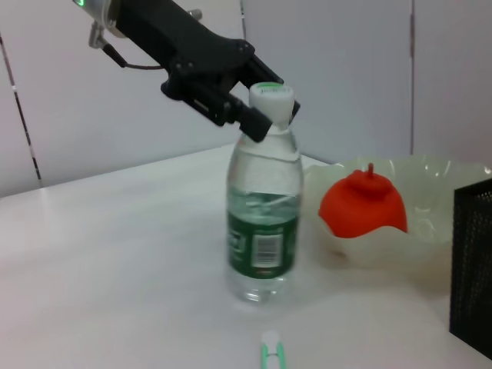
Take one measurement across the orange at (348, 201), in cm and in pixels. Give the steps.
True span ≈ 7.7 cm
Opposite edges: (320, 204), (401, 196)
Apparent span = √((401 − 320)² + (204 − 196)²) = 81 px
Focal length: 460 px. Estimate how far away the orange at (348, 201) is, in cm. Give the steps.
Depth = focal length × true span / apparent span = 460 × 7.7 / 81 = 43.7 cm
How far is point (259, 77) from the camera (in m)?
0.365
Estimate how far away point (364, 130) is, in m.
0.633
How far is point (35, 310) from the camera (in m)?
0.417
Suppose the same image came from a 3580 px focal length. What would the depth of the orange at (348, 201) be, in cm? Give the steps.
Depth = focal length × true span / apparent span = 3580 × 7.7 / 81 = 340.3 cm
